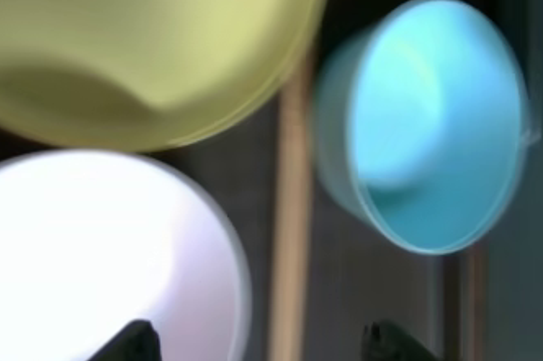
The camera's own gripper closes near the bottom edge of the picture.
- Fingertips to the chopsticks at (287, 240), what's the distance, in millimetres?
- approx. 170 millimetres
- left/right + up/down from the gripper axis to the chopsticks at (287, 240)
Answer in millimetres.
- right by 15 millimetres and down by 80 millimetres
